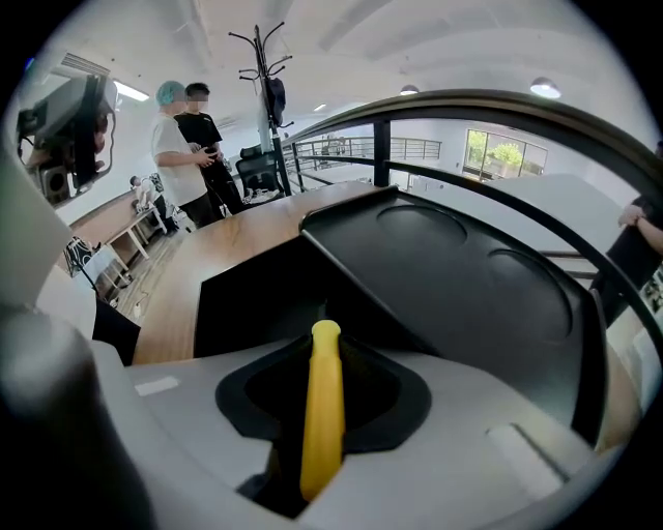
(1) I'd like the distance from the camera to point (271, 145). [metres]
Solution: Estimated at 0.788 m.
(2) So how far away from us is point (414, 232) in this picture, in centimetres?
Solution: Its depth is about 13.3 cm.
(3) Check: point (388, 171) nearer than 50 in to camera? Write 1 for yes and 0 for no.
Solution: 1
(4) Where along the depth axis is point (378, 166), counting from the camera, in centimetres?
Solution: Around 58.6 cm.
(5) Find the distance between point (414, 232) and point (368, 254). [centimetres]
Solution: Somewhere around 5.5 cm.
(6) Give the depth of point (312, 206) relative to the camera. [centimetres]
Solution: Maybe 38.5 cm.
